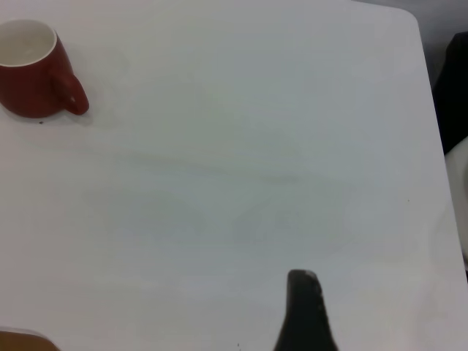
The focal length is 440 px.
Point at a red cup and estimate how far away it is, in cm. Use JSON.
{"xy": [39, 85], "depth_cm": 51.4}
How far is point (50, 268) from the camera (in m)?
0.47
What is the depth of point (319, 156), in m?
0.57
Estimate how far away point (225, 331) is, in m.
0.45
